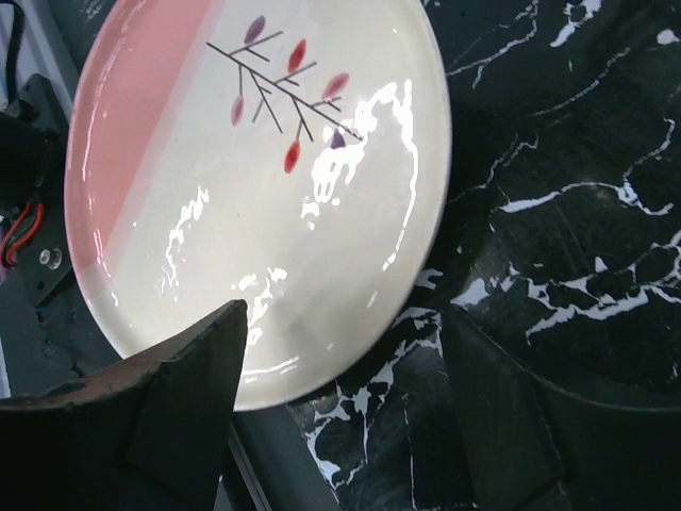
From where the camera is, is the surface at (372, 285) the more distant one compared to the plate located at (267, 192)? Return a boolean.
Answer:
False
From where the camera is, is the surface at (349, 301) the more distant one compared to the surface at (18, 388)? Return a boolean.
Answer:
False
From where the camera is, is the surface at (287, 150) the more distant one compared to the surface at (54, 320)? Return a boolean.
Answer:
False
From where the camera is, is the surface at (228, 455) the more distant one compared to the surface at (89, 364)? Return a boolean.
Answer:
False
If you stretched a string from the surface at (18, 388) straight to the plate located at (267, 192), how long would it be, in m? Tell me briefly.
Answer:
Best guess: 0.214 m.
